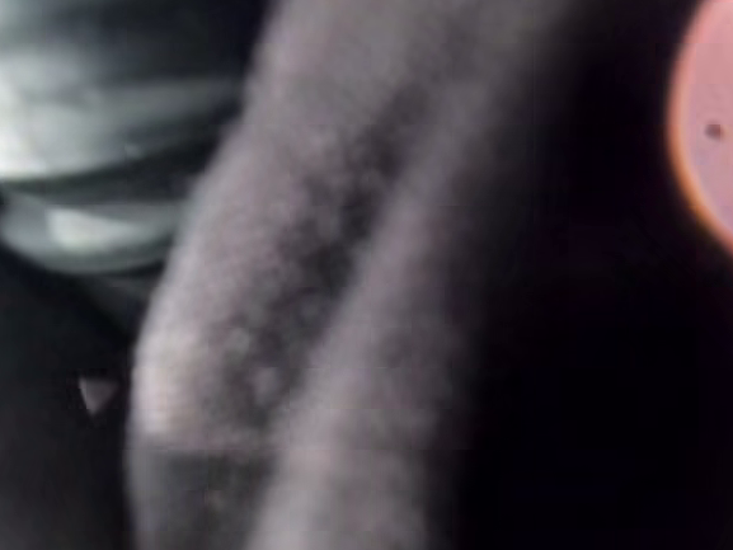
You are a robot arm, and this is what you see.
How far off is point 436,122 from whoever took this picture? Estimated at 6.3 cm.
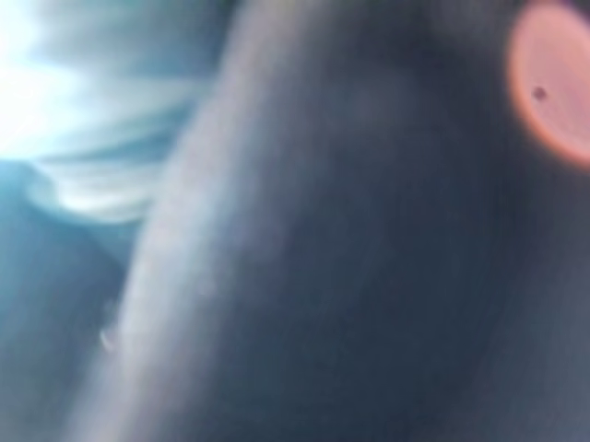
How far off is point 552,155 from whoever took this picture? Estimated at 6.3 cm.
